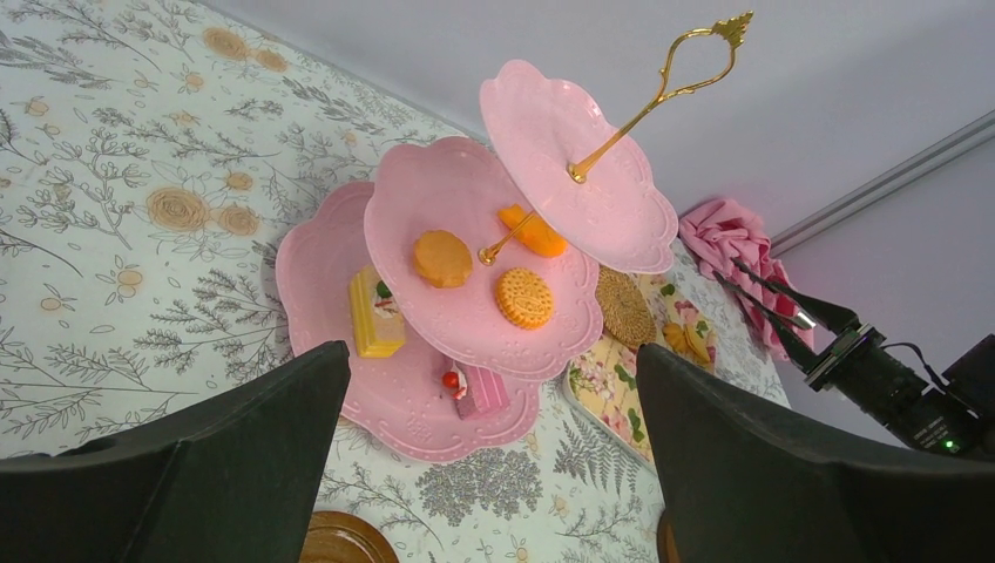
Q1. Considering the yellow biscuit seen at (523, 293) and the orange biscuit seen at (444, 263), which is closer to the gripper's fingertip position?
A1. the orange biscuit

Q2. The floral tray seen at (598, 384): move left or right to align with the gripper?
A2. left

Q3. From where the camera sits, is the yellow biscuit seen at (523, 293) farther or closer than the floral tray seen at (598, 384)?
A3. closer

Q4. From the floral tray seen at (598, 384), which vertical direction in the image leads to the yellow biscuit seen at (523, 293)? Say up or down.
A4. up

